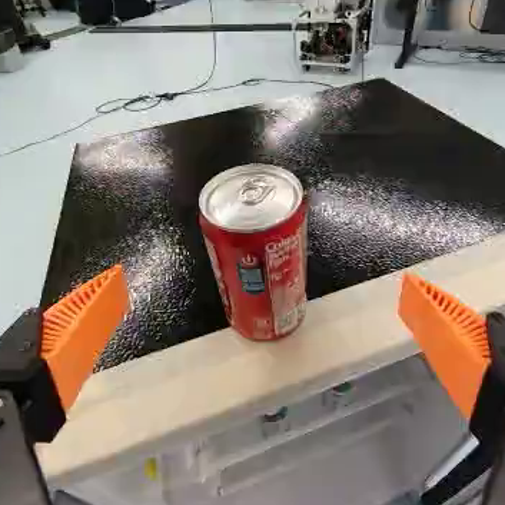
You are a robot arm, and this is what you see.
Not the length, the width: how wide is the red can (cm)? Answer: 5.1 centimetres.
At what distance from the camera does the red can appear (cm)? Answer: 17.1 centimetres.
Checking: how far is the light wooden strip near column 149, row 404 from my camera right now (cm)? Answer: 20.0 centimetres.
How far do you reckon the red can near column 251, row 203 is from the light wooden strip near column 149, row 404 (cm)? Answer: 13.6 centimetres.
